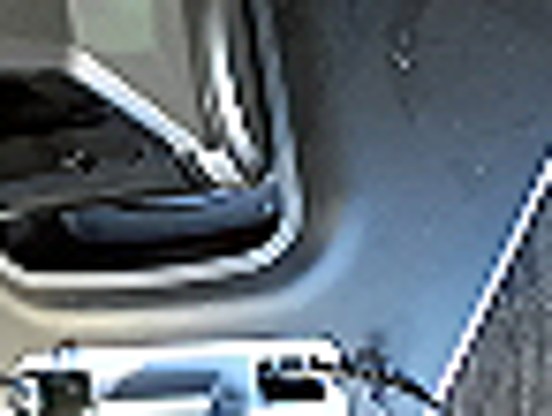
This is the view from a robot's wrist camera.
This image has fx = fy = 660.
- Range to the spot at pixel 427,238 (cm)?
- Its depth is about 38.3 centimeters.
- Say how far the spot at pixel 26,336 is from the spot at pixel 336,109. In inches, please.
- It comes to 10.4 inches.
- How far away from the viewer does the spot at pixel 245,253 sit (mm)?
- Approximately 387 millimeters.
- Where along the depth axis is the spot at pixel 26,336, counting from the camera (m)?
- It's 0.459 meters away.
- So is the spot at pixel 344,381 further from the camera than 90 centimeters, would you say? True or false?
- false
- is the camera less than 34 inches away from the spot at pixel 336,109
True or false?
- true
